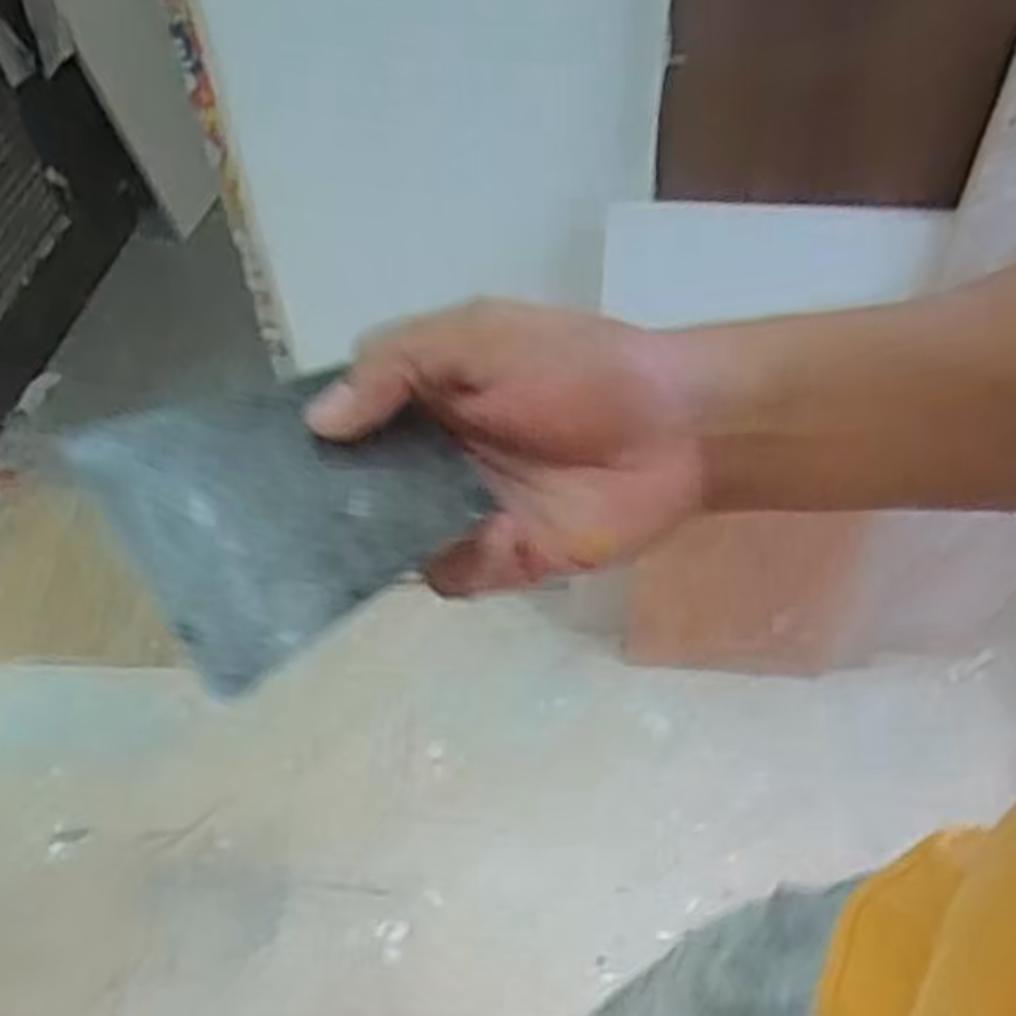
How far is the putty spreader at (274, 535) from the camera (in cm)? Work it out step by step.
Endpoints: (169, 623), (450, 435)
True size ≈ 9.9 cm
Size in pixels = √((450 − 169)² + (623 − 435)²) = 338 px
Focal length ≈ 1080 px
Depth = focal length × true size ÷ size in pixels = 1080 × 9.9 ÷ 338 = 31.6 cm
